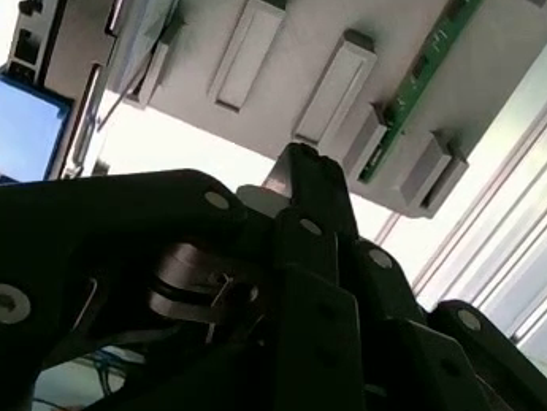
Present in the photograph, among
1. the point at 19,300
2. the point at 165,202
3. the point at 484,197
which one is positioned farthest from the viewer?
the point at 484,197

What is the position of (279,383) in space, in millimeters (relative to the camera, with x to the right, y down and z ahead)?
(1, 22, 76)

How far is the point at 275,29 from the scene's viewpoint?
29.0 cm

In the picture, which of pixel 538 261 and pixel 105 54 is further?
pixel 538 261

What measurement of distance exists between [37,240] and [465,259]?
0.321 m

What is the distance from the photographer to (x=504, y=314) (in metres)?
0.390

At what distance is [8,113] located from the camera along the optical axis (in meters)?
0.160

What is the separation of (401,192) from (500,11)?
9.9 cm

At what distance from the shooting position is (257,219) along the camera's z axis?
123mm

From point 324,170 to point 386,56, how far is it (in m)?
0.163

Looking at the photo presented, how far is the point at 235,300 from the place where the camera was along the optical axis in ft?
0.367

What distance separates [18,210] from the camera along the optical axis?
0.291 ft

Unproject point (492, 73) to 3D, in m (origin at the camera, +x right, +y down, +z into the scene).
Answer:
(0.106, -0.063, 0.308)

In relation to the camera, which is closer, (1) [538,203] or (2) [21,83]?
(2) [21,83]

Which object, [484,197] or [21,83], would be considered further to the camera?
[484,197]

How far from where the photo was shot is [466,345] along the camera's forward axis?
0.375ft

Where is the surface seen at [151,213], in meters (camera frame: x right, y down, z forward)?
(-0.020, 0.001, 0.102)

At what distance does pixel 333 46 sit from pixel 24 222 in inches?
9.23

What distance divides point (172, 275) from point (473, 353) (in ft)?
0.184

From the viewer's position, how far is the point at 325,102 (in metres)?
0.308

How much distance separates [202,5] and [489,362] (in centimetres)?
22.6

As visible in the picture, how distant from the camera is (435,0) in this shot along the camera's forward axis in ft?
0.949

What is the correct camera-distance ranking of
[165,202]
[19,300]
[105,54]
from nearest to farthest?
[19,300] → [165,202] → [105,54]
